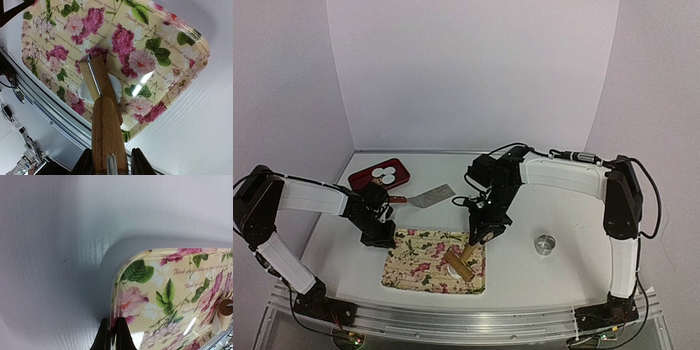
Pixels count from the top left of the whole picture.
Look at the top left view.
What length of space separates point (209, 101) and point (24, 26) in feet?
1.125

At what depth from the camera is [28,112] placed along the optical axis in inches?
15.68

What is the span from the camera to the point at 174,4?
0.102 metres

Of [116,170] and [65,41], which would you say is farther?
[65,41]

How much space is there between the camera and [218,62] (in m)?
0.110

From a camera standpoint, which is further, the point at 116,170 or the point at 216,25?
the point at 216,25

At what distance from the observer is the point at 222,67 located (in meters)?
0.110

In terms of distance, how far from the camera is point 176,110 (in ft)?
0.531

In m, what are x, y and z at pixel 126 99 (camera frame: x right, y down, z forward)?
(0.013, 0.017, 0.184)

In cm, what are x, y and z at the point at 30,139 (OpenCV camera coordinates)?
(-50.6, 30.8, 61.8)

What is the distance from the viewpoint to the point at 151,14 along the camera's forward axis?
0.384ft

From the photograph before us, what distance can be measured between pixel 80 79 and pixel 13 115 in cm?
67.0

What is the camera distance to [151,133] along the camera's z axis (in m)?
0.202

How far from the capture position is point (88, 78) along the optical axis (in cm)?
14.4

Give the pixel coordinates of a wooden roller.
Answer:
(106, 125)

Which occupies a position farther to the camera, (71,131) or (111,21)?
(71,131)

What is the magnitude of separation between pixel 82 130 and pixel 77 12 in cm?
22.7

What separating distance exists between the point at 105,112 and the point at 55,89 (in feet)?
0.546
